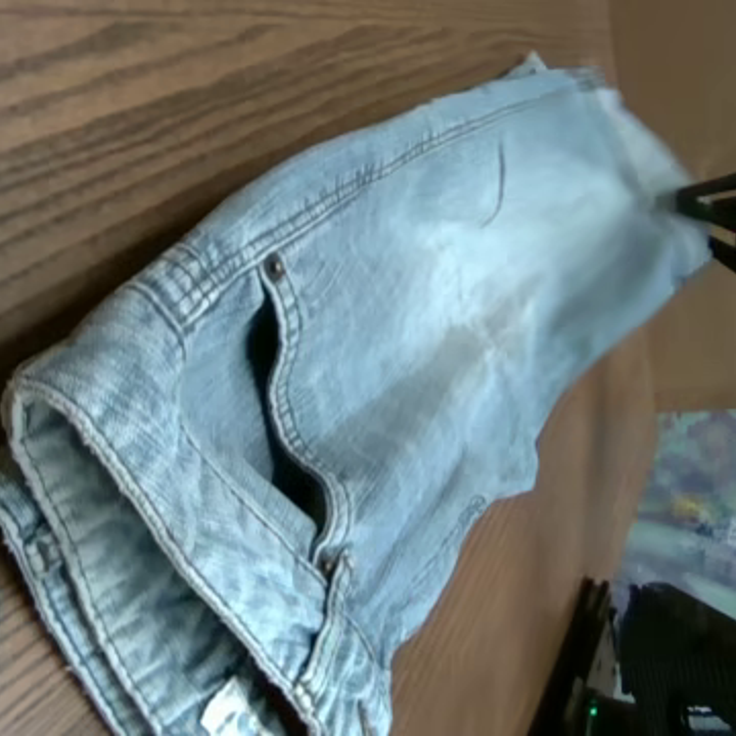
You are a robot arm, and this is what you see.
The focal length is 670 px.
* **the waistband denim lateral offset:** Left: 1.2 centimeters
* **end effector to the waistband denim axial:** 13.2 centimeters
